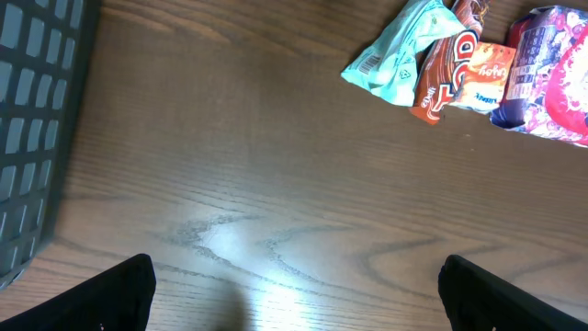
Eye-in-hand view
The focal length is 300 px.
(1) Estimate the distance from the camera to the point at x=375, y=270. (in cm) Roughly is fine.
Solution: 36 cm.
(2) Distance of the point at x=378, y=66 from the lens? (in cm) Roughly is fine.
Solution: 30 cm.
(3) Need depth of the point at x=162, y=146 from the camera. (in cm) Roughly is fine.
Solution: 33 cm.
